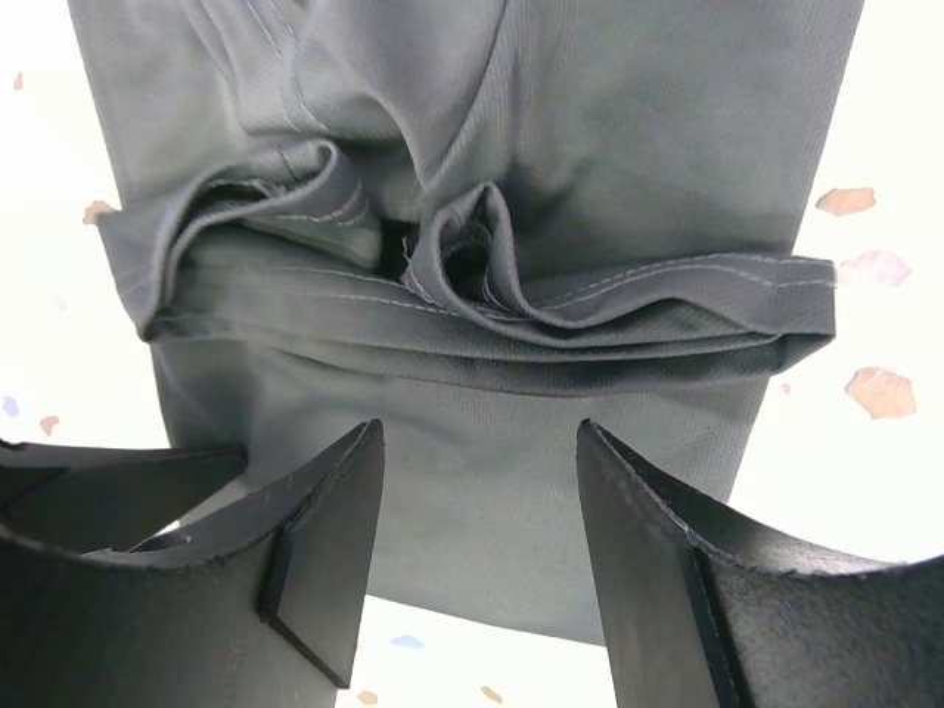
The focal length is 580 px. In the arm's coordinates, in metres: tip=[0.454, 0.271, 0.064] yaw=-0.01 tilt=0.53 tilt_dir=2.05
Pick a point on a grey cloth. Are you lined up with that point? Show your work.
Grey cloth: pixel (578, 177)
Spot straight below the gripper: (498, 397)
Error right in the picture: about 0.016 m
Error up in the picture: about 0.059 m
Picture right, in the arm's axes = (cos(yaw), sin(yaw)) = (cos(-0.01), sin(-0.01)) = (1.000, -0.010)
Picture up, in the arm's axes = (-sin(yaw), cos(yaw)) = (0.010, 1.000)
Move = error right * picture right + error up * picture up = 0.016 * (1.000, -0.010) + 0.059 * (0.010, 1.000) = (0.017, 0.059) m
New position = tip + move = (0.454, 0.271) + (0.017, 0.059) = (0.471, 0.330) m
Distance to move = sqrt(0.017^2 + 0.059^2) = 0.061 m
Lined up (within 0.02 m)? 0.061 >= 0.02, so no
